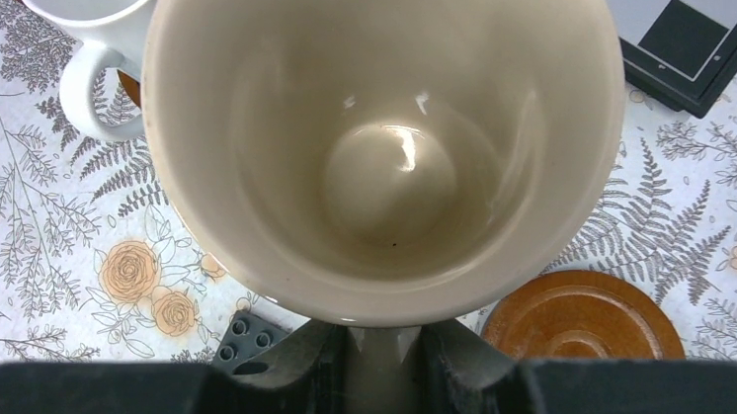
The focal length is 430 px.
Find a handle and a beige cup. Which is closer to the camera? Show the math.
Handle: at (95, 58), depth ~ 19.3 cm
Beige cup: at (383, 128), depth ~ 14.4 cm
Depths: 14.4 < 19.3
Closer to the camera: beige cup
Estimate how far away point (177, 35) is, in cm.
8.4
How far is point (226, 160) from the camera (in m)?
0.095
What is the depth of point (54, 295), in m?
0.273
